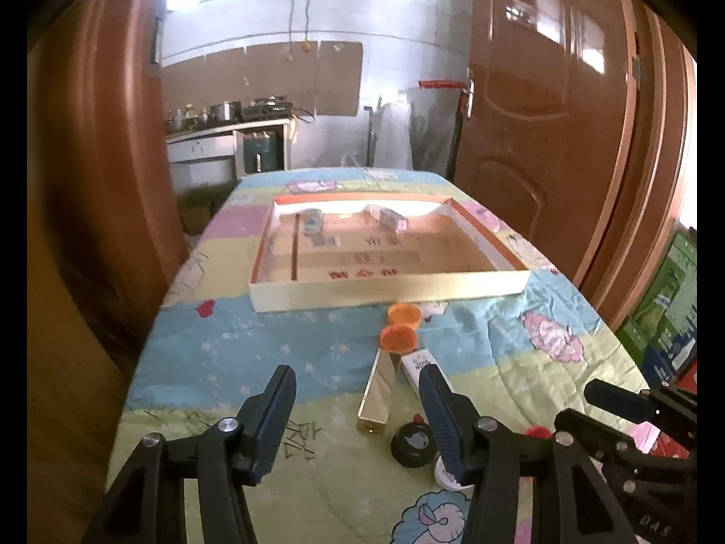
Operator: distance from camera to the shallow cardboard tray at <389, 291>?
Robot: 253 millimetres
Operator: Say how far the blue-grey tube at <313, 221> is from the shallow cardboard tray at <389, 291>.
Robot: 171 millimetres
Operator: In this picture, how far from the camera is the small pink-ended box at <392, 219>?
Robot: 377 millimetres
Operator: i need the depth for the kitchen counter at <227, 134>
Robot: 1417 millimetres
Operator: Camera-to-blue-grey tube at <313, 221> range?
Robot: 368 millimetres
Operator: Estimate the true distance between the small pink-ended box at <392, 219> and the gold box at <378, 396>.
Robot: 261 millimetres
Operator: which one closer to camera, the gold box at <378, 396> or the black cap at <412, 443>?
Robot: the black cap
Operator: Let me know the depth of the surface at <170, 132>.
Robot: 1336 millimetres
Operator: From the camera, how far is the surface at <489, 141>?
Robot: 898 millimetres
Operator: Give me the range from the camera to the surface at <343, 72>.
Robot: 1726 millimetres
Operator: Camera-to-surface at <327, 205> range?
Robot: 422 millimetres
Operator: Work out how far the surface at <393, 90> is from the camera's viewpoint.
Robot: 1882 millimetres
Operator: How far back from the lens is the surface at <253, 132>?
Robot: 1554 millimetres
